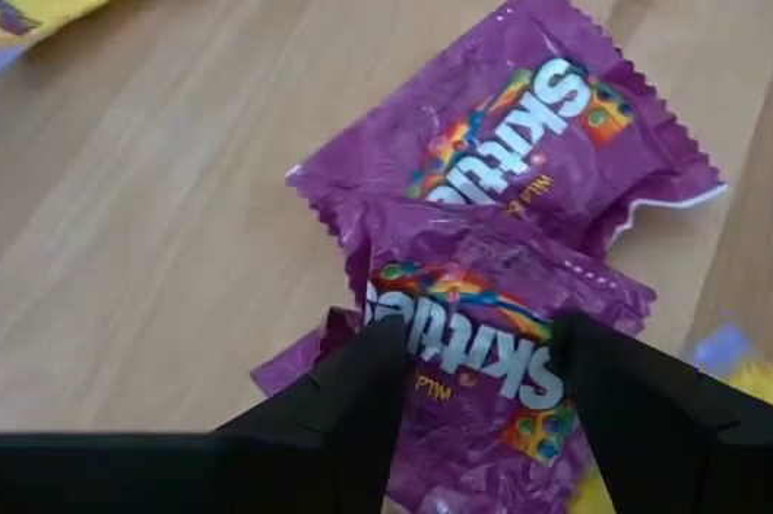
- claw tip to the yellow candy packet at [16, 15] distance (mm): 176
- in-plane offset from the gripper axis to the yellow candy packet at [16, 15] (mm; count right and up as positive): (-143, 76)
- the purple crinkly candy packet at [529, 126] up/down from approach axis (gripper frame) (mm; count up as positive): 46
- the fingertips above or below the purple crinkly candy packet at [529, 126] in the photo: below
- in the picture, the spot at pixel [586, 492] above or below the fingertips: below
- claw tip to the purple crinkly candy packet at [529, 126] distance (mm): 50
